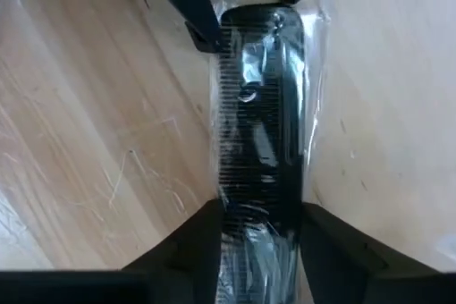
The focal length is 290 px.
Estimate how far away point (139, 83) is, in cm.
7.7
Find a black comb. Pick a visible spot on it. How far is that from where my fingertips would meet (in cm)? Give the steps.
Where the fingertips would meet: at (261, 211), depth ≈ 10.9 cm
Black comb: at (261, 58), depth ≈ 7.7 cm
Forward = object depth - fingertip depth = 7.7 - 10.9 = -3.2 cm
Right of the fingertips ≈ -0.3 cm
Down from the fingertips ≈ -4.6 cm
Total distance = √(forward² + right² + down²) = √((-3.2)² + (-0.3)² + (-4.6)²) = 5.6 cm
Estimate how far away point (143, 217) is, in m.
0.087
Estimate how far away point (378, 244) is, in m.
0.071
